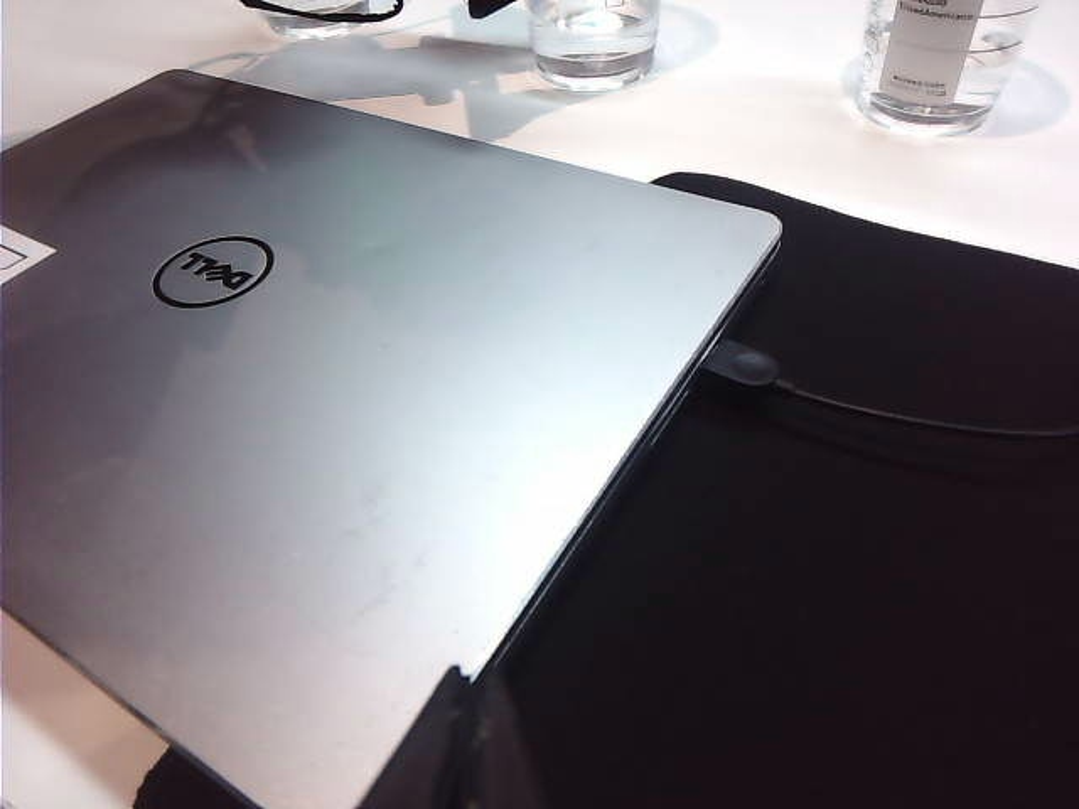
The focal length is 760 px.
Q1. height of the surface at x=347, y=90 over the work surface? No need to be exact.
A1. 0 centimeters

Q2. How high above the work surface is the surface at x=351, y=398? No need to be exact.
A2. 2 centimeters

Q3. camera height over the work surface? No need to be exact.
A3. 17 centimeters

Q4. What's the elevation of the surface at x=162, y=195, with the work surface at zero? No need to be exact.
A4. 2 centimeters

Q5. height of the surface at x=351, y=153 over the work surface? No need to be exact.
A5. 2 centimeters

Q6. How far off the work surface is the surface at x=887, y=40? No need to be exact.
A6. 4 centimeters

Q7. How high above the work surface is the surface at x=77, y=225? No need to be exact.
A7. 2 centimeters

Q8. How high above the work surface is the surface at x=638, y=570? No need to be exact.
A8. 0 centimeters

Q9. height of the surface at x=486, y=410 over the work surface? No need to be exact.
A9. 2 centimeters

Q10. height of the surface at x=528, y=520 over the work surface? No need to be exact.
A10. 2 centimeters

